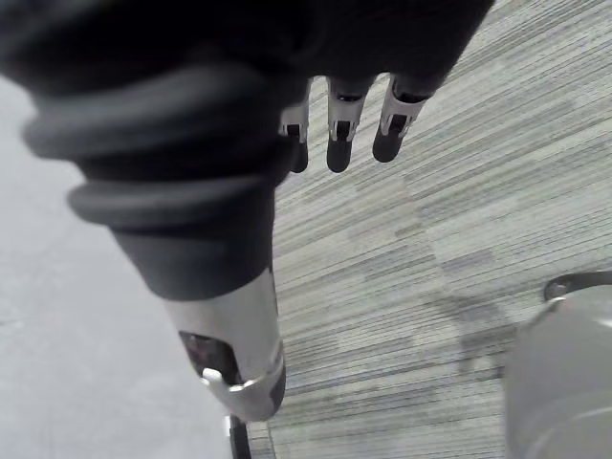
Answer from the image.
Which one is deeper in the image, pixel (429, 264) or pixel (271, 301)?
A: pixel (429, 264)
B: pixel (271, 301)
A: pixel (429, 264)
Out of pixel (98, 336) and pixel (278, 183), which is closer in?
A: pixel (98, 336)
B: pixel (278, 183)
B: pixel (278, 183)
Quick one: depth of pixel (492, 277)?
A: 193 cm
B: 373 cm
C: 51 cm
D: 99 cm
C: 51 cm
